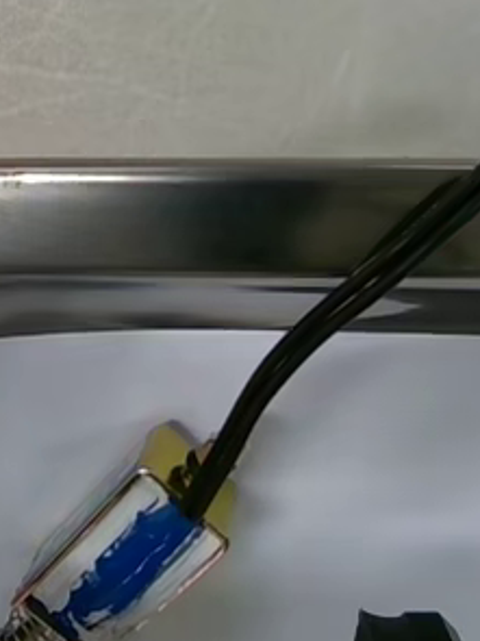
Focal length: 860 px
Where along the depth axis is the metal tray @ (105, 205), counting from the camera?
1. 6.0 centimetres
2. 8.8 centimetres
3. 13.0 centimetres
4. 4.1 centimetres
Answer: 2. 8.8 centimetres
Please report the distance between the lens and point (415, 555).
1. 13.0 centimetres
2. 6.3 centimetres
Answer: 1. 13.0 centimetres
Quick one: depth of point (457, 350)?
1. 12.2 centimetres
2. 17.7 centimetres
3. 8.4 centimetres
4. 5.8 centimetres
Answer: 1. 12.2 centimetres
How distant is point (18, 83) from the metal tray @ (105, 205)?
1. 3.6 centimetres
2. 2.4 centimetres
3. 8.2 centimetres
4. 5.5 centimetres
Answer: 1. 3.6 centimetres
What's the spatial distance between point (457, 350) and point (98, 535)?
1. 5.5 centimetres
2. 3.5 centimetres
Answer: 1. 5.5 centimetres
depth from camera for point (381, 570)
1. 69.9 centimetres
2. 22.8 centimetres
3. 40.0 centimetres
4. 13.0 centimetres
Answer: 4. 13.0 centimetres
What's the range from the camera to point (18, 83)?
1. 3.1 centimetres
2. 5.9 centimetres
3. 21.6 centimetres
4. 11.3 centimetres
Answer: 4. 11.3 centimetres
